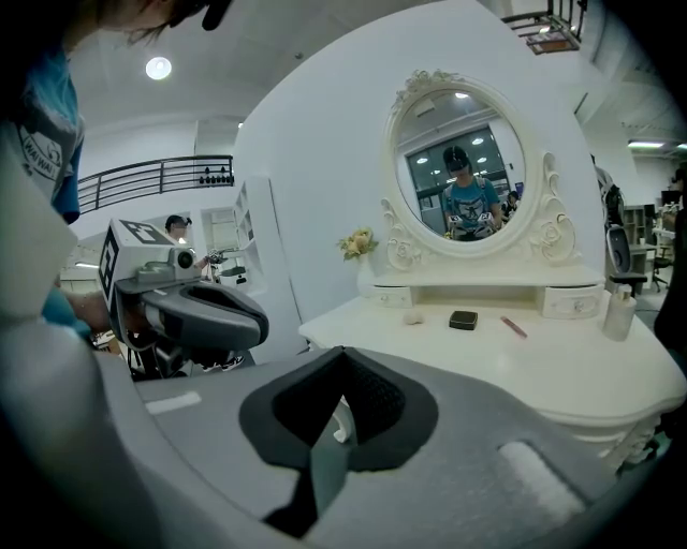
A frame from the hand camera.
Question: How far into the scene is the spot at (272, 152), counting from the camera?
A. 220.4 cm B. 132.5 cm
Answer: B. 132.5 cm

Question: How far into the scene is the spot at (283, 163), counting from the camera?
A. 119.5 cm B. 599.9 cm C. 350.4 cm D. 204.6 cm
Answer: A. 119.5 cm

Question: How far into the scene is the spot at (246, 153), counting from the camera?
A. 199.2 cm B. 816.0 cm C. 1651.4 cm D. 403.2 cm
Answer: A. 199.2 cm

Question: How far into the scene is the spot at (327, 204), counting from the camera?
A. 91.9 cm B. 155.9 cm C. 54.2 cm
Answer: A. 91.9 cm

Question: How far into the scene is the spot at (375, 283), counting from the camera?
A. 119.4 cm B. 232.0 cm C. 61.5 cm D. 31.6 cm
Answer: C. 61.5 cm

